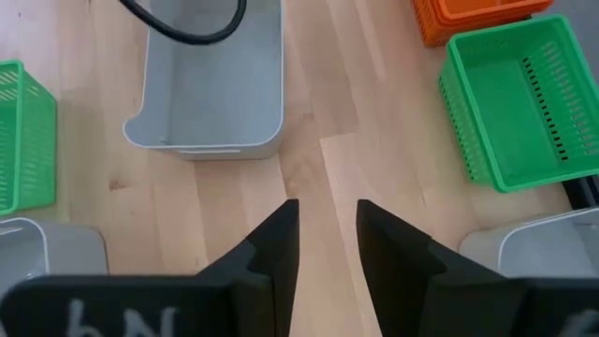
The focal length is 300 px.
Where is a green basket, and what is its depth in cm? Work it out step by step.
Location: (28, 103)
Endpoints: (28, 74), (28, 207)
Apparent span = 207 - 74 = 133 px
Real span ≈ 13.4 cm
Distance = focal length · real span / apparent span = 300 · 13.4 / 133 = 30.2 cm
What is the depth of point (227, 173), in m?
0.326
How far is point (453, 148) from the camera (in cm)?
32.9
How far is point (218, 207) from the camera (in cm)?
31.9
